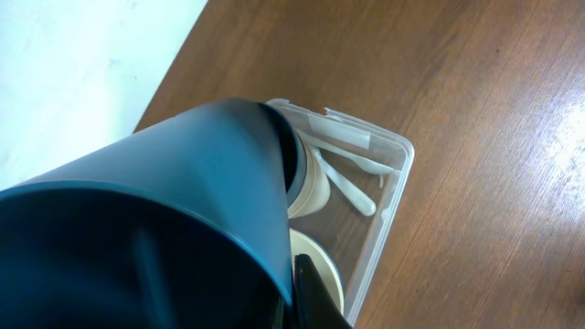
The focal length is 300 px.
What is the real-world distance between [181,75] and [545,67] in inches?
21.71

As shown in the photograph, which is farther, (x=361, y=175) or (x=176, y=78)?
(x=176, y=78)

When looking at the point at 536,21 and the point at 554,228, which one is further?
the point at 536,21

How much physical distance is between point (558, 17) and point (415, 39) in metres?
0.180

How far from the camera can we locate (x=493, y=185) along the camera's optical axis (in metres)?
0.377

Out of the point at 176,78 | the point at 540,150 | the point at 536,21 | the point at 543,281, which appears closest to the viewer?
the point at 543,281

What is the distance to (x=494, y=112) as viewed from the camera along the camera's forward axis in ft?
1.285

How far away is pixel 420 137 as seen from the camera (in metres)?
0.410

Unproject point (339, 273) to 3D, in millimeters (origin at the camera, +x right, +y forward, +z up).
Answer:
(63, 404, -148)

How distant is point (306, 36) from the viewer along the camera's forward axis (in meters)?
0.482

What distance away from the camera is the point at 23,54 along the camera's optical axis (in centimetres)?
34.6

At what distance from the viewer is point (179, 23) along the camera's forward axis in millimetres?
517

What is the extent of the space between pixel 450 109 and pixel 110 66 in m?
0.497

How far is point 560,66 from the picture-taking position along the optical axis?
0.382 metres

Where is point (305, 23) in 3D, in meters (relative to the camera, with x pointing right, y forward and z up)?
(0.021, 0.486, 0.233)

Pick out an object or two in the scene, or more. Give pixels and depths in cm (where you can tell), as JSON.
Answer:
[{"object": "white label", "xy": [343, 132], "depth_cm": 37.5}, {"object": "white wall", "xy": [74, 64], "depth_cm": 39.7}, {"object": "dark blue bowl", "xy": [184, 201]}, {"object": "clear container", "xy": [388, 196]}]

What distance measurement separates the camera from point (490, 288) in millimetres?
358

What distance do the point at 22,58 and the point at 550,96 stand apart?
0.653 meters
